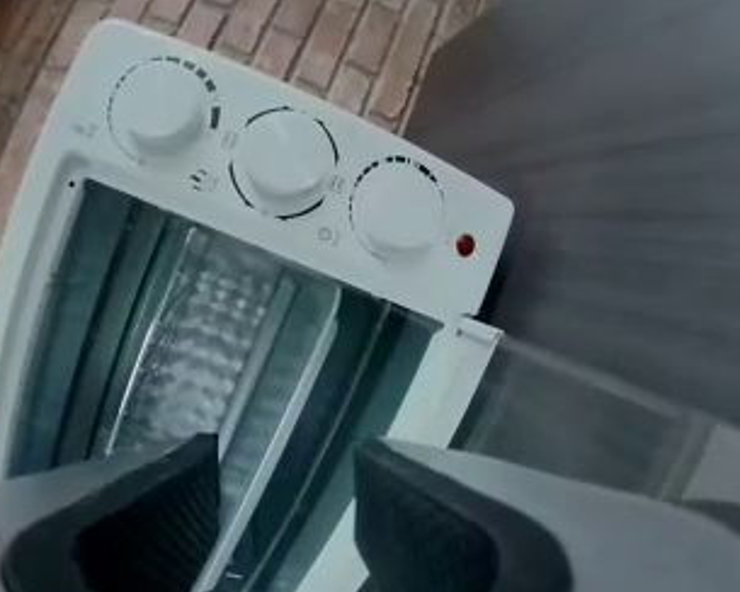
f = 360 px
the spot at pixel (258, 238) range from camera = 16.9 cm
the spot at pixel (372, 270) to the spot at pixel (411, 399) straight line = 8.7 cm
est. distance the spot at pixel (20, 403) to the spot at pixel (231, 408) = 29.6 cm
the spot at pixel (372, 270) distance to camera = 19.1 cm
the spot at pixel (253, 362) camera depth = 42.5 cm
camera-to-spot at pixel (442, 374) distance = 21.3 cm
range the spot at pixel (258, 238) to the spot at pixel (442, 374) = 12.7 cm
